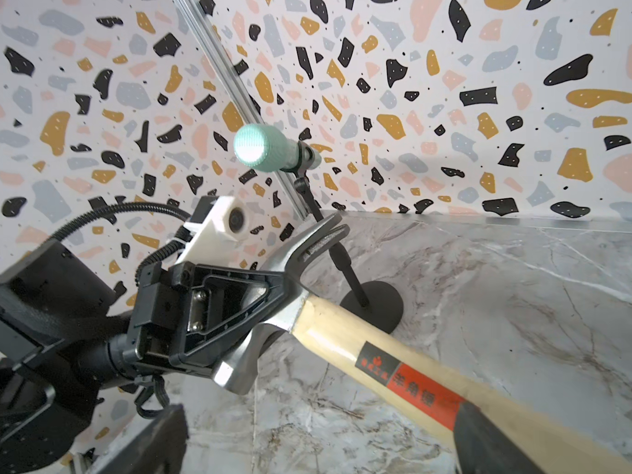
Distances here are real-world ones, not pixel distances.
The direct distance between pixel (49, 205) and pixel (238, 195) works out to 14.7 inches.
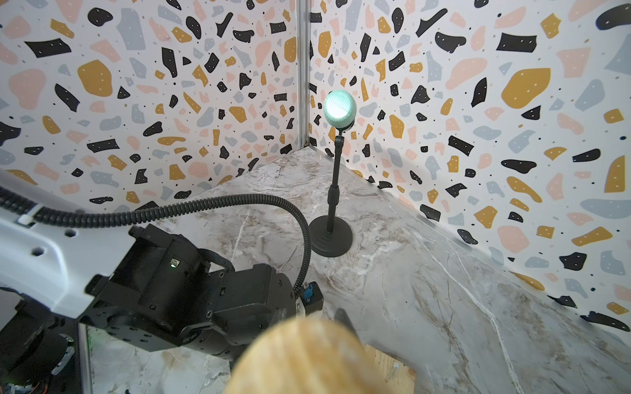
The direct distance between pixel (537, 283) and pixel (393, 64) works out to 22.2 inches.
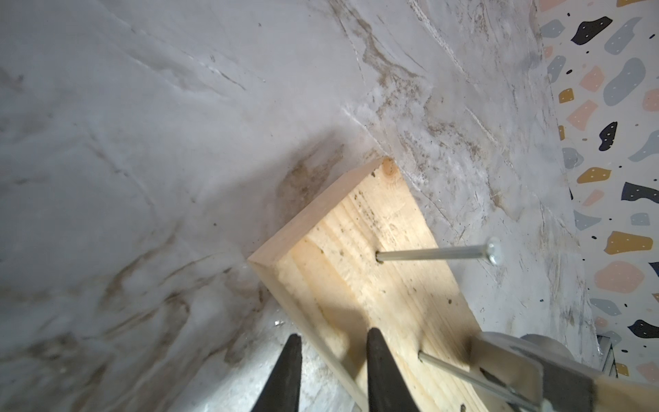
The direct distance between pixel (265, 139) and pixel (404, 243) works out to 3.3 inches.
